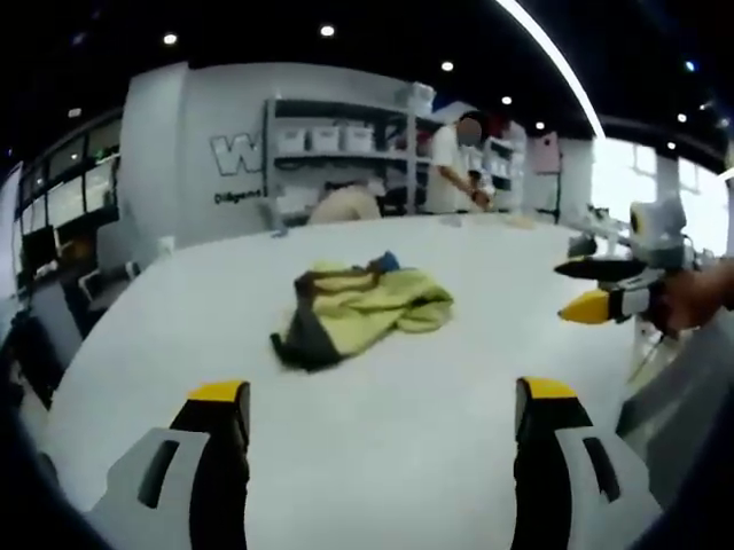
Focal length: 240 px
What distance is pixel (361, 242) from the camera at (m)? Estimated at 0.77 m.
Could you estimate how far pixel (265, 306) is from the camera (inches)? I'd say 15 in.
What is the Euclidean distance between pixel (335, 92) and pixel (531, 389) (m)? roughly 3.18 m
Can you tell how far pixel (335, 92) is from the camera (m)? 2.28 m or so.
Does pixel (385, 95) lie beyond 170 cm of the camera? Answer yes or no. Yes.
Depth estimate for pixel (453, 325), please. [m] Somewhere near 0.33 m.
